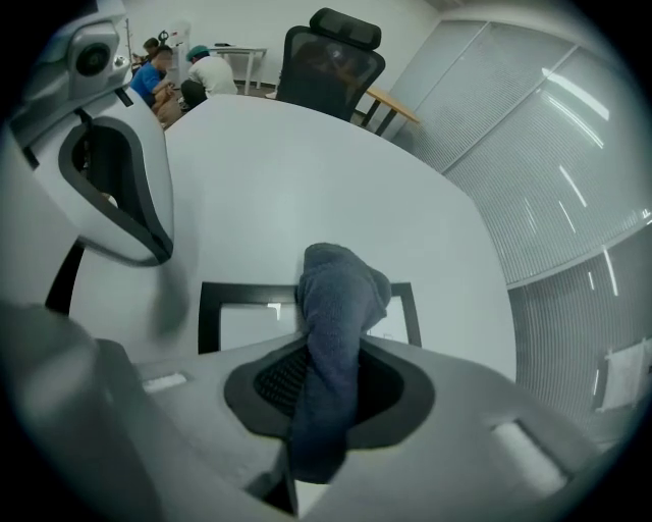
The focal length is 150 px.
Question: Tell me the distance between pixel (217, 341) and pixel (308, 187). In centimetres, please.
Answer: 18.6 centimetres.

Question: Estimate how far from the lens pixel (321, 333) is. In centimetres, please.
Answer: 8.4 centimetres.

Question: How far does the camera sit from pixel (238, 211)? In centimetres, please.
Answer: 14.0 centimetres.

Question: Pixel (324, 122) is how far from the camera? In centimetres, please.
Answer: 28.4 centimetres.

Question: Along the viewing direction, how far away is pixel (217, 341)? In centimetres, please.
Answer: 9.2 centimetres.

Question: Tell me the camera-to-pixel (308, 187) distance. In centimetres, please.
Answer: 18.5 centimetres.

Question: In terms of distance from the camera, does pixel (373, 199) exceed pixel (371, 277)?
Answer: Yes.

